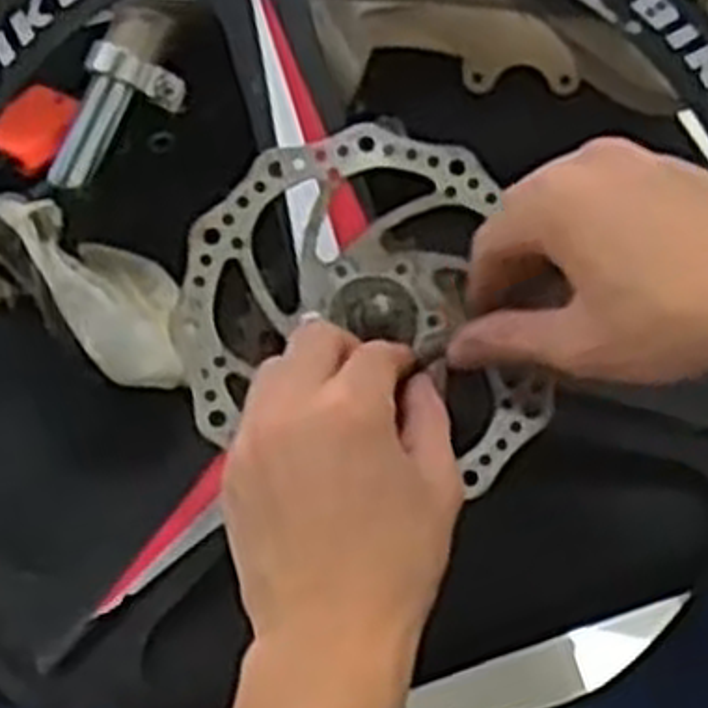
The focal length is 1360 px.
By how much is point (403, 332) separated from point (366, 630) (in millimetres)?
150

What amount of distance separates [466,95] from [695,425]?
0.26 meters

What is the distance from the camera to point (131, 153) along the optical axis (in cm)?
74.7

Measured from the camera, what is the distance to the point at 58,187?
2.201 feet

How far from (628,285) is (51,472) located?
0.29m

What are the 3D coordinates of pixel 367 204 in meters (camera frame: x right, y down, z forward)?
(0.006, -0.064, 0.590)

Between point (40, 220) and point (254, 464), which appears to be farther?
point (40, 220)

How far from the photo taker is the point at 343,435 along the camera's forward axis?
0.44 meters

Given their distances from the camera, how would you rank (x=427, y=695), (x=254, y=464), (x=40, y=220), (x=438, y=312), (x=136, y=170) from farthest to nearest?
(x=427, y=695), (x=136, y=170), (x=40, y=220), (x=438, y=312), (x=254, y=464)

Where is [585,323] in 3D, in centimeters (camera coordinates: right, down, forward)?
(7.9, -1.0, 46.6)

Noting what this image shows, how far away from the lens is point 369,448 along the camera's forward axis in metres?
0.45

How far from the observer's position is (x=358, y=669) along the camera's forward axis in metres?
0.42

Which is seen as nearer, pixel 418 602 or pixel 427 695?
pixel 418 602

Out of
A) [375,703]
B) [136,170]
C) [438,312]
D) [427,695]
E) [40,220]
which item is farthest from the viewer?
[427,695]

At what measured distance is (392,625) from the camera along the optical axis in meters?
0.43

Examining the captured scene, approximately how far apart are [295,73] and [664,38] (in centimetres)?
16.5

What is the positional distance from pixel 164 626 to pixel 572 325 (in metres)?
0.23

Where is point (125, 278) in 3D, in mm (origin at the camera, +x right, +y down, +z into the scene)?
(-113, -37, 689)

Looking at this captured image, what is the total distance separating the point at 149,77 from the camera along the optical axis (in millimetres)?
669

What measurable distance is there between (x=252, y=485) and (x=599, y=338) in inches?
5.02

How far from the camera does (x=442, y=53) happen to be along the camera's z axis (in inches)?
30.05

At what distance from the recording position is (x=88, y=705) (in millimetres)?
560
